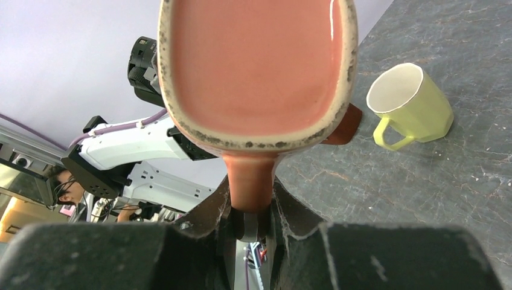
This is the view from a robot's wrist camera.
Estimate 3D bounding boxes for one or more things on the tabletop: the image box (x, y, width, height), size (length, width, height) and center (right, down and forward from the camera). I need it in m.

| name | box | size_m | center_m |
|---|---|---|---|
| yellow mug | [366, 63, 88, 87] | [0.106, 0.076, 0.113] | [0.229, -0.042, 0.392] |

